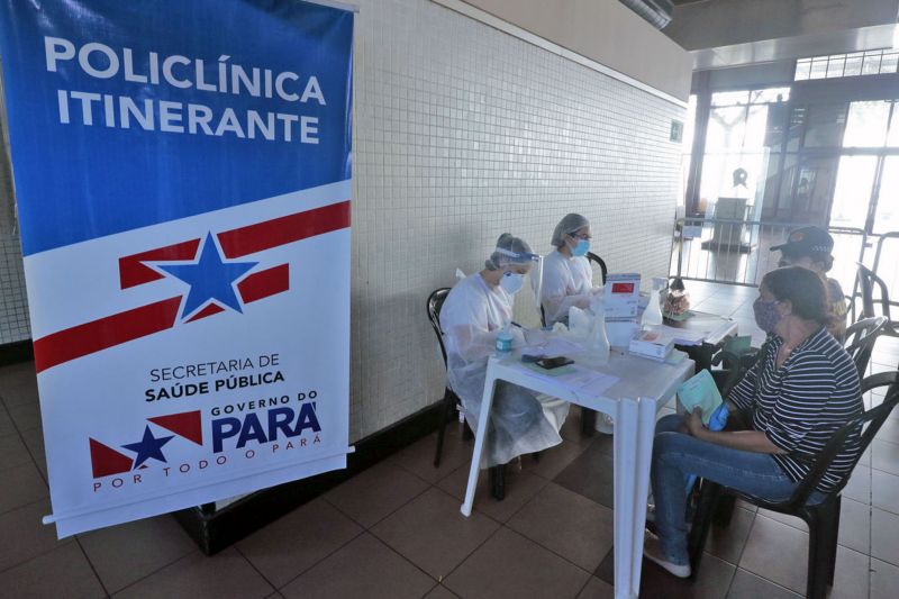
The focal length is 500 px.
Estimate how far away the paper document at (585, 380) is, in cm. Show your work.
Edges: (561, 375), (610, 388)
Physical size: about 18.6 cm
Size in pixels = sqrt((610 - 561)^2 + (388 - 375)^2) = 51 px
Depth = focal length * physical size / size in pixels = 500 * 18.6 / 51 = 182.4 cm
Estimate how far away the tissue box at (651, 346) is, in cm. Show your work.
Edges: (629, 345), (674, 345)
Physical size: about 19.0 cm
Size in pixels = 674 - 629 = 45 px
Depth = focal length * physical size / size in pixels = 500 * 19.0 / 45 = 211.1 cm
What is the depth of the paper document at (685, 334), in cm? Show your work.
Edges: (658, 328), (707, 334)
Physical size: about 23.8 cm
Size in pixels = sqrt((707 - 658)^2 + (334 - 328)^2) = 49 px
Depth = focal length * physical size / size in pixels = 500 * 23.8 / 49 = 242.9 cm
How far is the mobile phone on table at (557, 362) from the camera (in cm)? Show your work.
Edges: (535, 363), (574, 361)
Physical size: about 15.5 cm
Size in pixels = sqrt((574 - 535)^2 + (363 - 361)^2) = 39 px
Depth = focal length * physical size / size in pixels = 500 * 15.5 / 39 = 198.7 cm
